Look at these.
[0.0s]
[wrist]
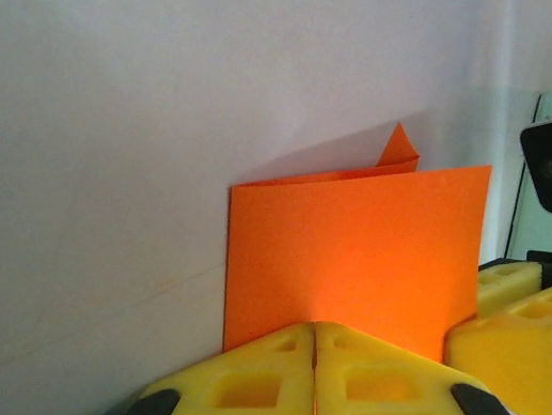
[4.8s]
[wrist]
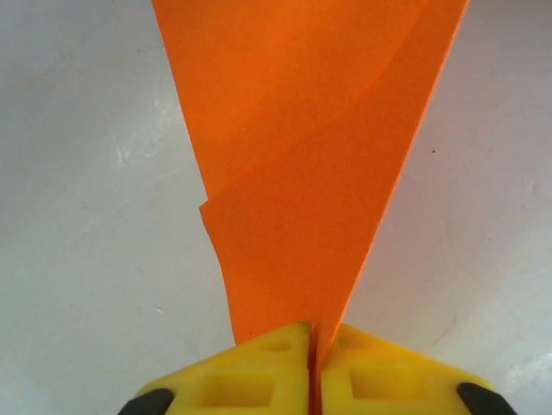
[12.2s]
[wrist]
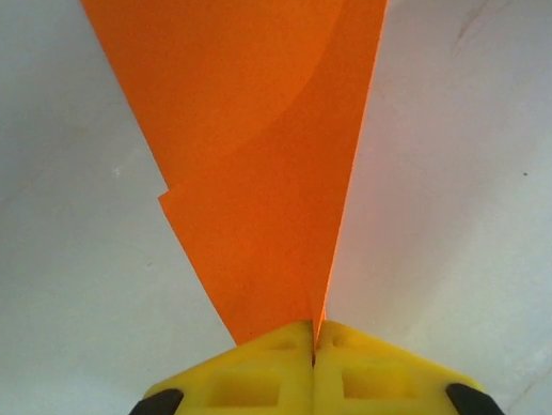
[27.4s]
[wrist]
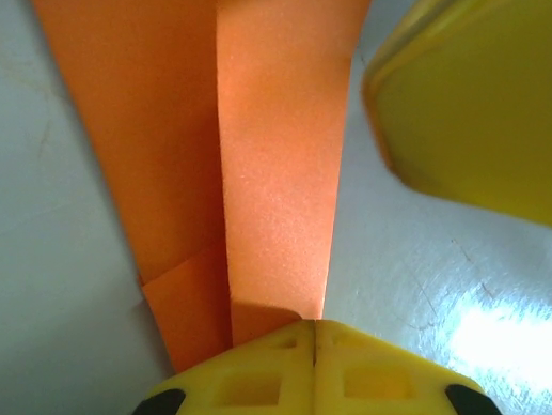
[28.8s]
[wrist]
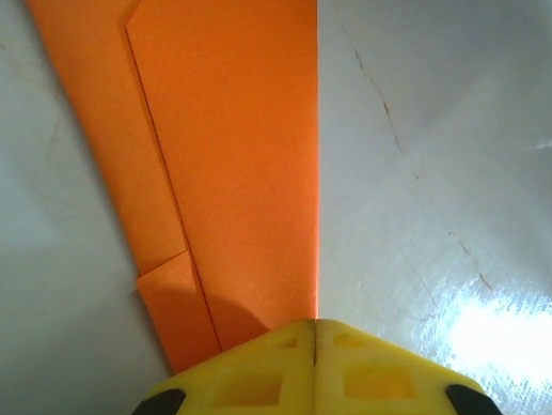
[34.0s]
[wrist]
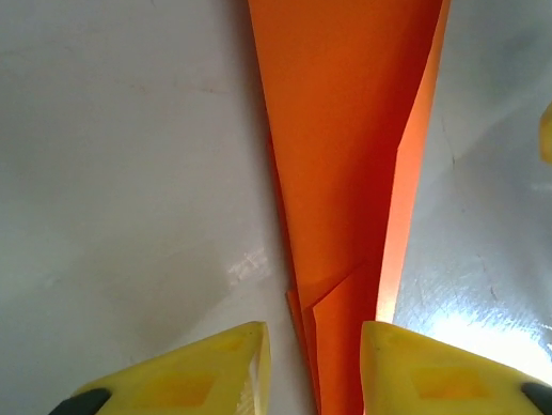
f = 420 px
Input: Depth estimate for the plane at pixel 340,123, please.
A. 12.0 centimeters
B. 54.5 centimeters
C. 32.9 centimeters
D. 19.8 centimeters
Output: A
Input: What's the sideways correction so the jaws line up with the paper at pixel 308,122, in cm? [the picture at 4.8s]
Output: Left 0.2 centimeters.
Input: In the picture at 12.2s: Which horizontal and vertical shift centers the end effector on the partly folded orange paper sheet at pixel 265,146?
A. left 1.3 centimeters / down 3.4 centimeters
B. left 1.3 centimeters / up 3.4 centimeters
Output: B
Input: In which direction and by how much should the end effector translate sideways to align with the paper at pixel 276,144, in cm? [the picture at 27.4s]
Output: Left 0.8 centimeters.
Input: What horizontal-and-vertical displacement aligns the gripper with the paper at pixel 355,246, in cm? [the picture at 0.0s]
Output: Right 1.0 centimeters / up 1.7 centimeters.
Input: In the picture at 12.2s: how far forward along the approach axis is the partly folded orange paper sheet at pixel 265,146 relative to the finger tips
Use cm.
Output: 3.4 centimeters.
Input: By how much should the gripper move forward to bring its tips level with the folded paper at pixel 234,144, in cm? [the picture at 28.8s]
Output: 0.9 centimeters.
